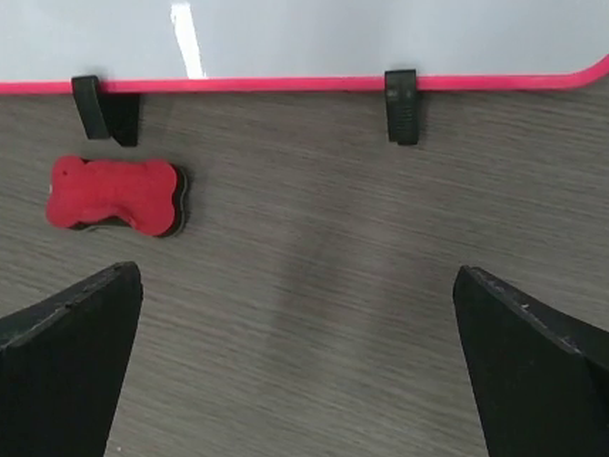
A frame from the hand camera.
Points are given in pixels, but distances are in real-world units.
Distance from the point at 190,240 to the point at 445,146?
roughly 135 millimetres
Which is farther away in this picture, the point at 588,378 or the point at 339,29?
the point at 339,29
Find the distance between the point at 198,109 and the camera.
roughly 294 millimetres
which is deeper the point at 426,400 or the point at 552,314
the point at 426,400
